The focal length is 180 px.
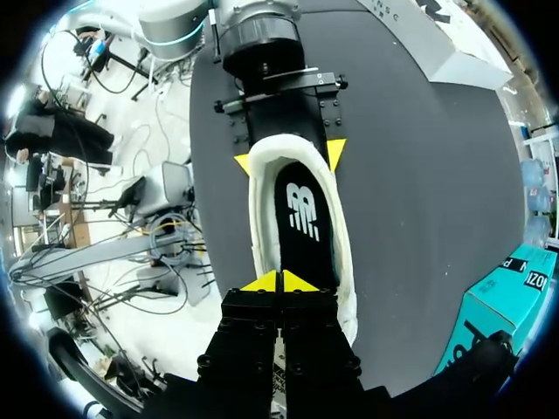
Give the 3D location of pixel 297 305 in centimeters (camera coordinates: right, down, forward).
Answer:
(0.8, 4.7, 7.7)

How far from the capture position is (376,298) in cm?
20.6

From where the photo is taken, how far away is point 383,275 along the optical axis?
0.204 metres

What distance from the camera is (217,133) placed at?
9.55 inches

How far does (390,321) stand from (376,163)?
0.232m

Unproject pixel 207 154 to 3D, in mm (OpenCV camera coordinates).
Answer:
(-107, -74, 247)

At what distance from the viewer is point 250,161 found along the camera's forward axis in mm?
117

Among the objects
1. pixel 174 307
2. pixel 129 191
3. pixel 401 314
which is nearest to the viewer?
pixel 401 314

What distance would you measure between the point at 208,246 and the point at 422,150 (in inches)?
13.09

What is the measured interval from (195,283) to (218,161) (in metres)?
0.839

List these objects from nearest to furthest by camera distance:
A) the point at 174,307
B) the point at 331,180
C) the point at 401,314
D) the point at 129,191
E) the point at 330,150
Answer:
the point at 331,180 → the point at 330,150 → the point at 401,314 → the point at 129,191 → the point at 174,307

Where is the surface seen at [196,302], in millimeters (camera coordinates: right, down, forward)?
(-454, 523, 828)

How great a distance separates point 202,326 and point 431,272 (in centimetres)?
154.8

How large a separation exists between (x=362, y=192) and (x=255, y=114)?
0.172 meters

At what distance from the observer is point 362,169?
0.681ft

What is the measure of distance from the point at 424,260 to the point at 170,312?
176.5 cm

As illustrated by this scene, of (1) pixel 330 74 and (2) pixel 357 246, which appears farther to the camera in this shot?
(2) pixel 357 246

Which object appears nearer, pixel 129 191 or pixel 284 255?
pixel 284 255

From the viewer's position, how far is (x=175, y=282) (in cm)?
76.3

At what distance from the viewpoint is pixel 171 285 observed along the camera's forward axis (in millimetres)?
762

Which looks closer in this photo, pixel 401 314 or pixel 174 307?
pixel 401 314

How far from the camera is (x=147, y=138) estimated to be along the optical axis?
1214 millimetres

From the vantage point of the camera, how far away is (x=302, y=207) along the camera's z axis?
0.185m
